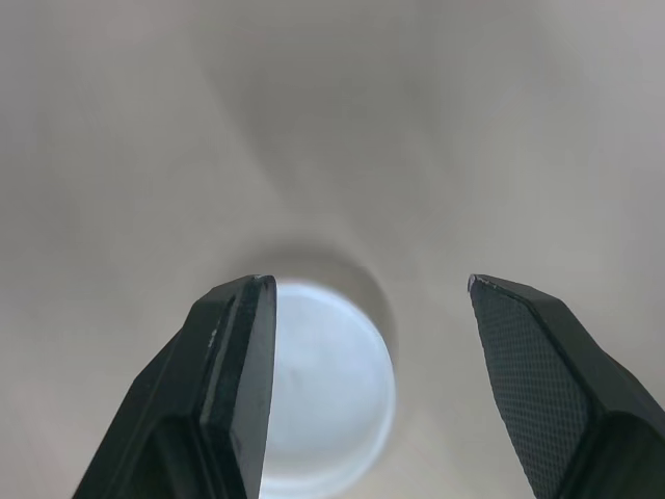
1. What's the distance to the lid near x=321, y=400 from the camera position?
Roughly 0.123 m
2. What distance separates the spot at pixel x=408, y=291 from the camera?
Roughly 0.129 m
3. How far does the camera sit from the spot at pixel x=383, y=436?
Roughly 0.118 m
